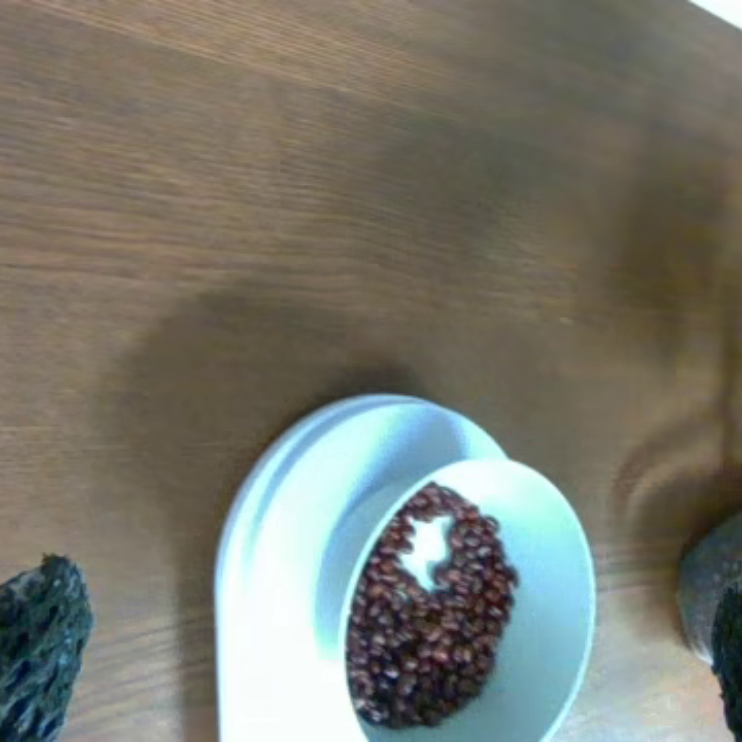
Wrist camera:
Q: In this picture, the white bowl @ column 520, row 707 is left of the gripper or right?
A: Right
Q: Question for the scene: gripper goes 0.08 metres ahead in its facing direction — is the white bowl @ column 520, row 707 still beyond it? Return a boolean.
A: True
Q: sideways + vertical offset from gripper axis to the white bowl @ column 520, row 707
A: 0.044 metres to the right, then 0.167 metres down
